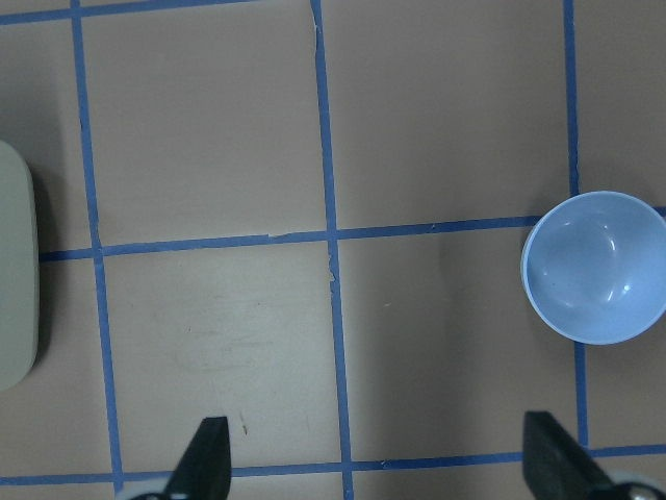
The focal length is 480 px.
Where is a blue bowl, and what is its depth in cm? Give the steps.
Position in the image: (593, 263)
Edges: (593, 192), (593, 343)
Apparent size = 343 - 192 = 151 px
Actual size ≈ 13.3 cm
Depth = focal length · actual size / apparent size = 480 · 13.3 / 151 = 42.3 cm
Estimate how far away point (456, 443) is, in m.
0.491
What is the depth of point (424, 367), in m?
0.488
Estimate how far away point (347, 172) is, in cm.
47.9
